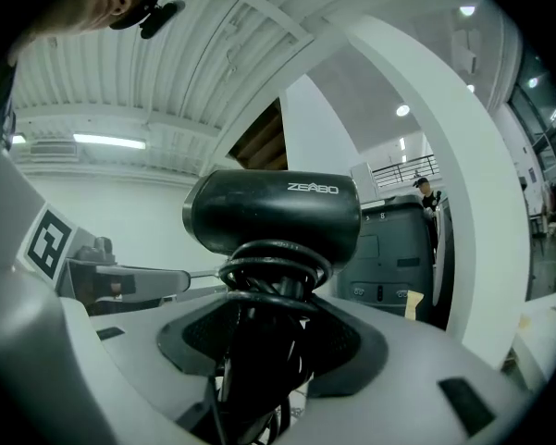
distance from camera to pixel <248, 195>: 0.09 m
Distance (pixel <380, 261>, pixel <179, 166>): 3.28 m
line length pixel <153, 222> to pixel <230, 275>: 2.99 m
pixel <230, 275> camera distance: 0.09 m
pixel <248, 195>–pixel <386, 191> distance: 6.33 m
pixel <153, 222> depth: 2.04 m
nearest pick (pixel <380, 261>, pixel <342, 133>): Pixel <380, 261>
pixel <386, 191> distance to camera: 4.63 m
